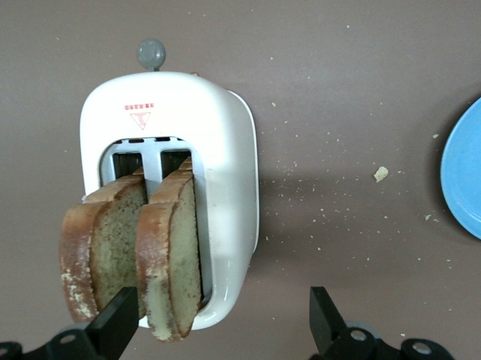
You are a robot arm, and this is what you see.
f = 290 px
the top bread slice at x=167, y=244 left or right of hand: left
